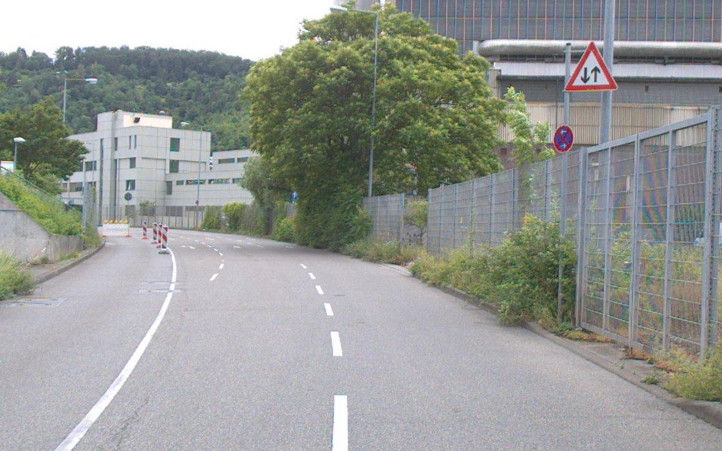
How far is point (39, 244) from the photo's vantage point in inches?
1349

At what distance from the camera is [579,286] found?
15341 millimetres

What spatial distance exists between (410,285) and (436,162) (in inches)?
1232

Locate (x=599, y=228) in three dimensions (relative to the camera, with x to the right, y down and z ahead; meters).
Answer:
(3.44, 0.04, 14.52)

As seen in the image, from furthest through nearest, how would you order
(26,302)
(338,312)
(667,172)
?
(26,302), (338,312), (667,172)

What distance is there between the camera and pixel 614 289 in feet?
44.9

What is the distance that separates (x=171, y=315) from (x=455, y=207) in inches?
457

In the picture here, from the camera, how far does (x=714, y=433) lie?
7.95 metres

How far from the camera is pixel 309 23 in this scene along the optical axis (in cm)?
5299

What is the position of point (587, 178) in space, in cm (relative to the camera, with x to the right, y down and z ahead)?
(340, -67, 1512)

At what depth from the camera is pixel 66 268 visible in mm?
33614

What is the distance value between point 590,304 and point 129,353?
22.1 feet

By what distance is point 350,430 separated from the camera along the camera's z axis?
7.83 m

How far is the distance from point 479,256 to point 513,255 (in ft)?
12.0

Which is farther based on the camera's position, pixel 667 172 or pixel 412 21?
pixel 412 21

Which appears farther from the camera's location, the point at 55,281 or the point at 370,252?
the point at 370,252

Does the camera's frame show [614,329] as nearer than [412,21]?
Yes

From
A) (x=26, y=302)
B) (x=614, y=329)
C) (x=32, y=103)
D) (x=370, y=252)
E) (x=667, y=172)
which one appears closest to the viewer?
(x=667, y=172)

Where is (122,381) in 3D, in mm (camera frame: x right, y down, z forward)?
(-2433, 1518, 10413)

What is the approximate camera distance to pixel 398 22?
5648cm

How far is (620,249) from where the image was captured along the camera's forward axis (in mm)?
13420

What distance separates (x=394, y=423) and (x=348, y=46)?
41.3m

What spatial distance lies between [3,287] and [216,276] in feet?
29.4
